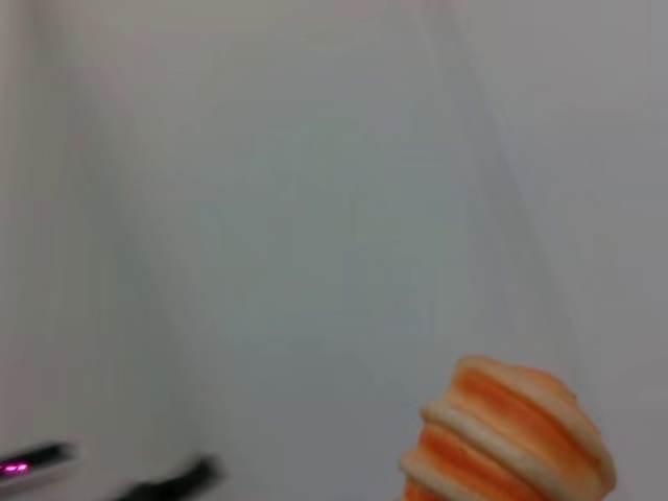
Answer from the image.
Depth to the surface at [444, 196], please.
[1] 24.3 centimeters [2] 12.1 centimeters [3] 48.5 centimeters
Answer:
[3] 48.5 centimeters
depth of the surface at [423, 26]
[1] 176.5 centimeters [2] 340.3 centimeters [3] 47.4 centimeters [4] 91.5 centimeters
Answer:
[3] 47.4 centimeters
Which one's nearer, the surface at [230, 99] or the surface at [605, 181]?
[1] the surface at [230, 99] [2] the surface at [605, 181]
Answer:
[2] the surface at [605, 181]
what is distance of the surface at [13, 32] to the camera
[1] 41.0 centimeters [2] 93.9 centimeters [3] 62.1 centimeters [4] 142.1 centimeters
Answer:
[3] 62.1 centimeters
Estimate how far the surface at [605, 181] lies from the surface at [13, 32] in the physical scene.
[1] 119.1 centimeters [2] 55.9 centimeters
Answer:
[2] 55.9 centimeters
Compute the norm of the vector from the surface at [444, 196] to the surface at [230, 99].
[1] 22.1 centimeters [2] 48.8 centimeters [3] 32.8 centimeters
Answer:
[1] 22.1 centimeters
Is the surface at [343, 105] less than 20 centimeters out from the lens?
[1] No [2] Yes
Answer:
[1] No
